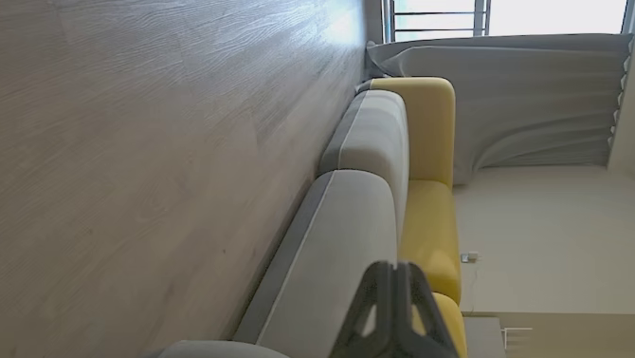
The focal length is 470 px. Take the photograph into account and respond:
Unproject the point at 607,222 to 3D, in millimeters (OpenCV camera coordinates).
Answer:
(2173, 317, 3198)

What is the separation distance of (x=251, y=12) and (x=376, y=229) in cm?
74.5

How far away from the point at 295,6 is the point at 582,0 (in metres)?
3.116

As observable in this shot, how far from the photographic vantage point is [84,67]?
75.8 centimetres

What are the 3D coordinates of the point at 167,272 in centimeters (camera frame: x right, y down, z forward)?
(-28.5, 18.1, 94.8)

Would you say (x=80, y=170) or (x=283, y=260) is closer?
(x=80, y=170)

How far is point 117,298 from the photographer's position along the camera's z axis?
80.0cm

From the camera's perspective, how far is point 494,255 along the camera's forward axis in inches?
112.64

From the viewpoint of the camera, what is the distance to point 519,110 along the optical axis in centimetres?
381.3

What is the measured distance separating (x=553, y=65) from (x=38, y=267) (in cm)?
396.5

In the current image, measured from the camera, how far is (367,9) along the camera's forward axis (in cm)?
373.7

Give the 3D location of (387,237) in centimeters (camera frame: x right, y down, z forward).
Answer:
(24.1, 20.7, 162.5)

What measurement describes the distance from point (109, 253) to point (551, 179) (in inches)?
155.40

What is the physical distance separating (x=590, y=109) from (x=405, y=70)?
67.22 inches

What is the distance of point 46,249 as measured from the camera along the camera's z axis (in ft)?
2.189

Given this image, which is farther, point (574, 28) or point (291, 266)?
point (574, 28)

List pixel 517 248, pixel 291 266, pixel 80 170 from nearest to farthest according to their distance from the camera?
pixel 80 170 < pixel 291 266 < pixel 517 248

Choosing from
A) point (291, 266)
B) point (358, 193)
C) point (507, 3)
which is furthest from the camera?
point (507, 3)

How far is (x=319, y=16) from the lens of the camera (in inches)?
88.66

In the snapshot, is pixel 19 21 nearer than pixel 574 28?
Yes

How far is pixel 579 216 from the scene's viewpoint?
3293mm

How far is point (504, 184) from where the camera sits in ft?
12.588

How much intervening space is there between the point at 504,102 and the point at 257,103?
295.5cm
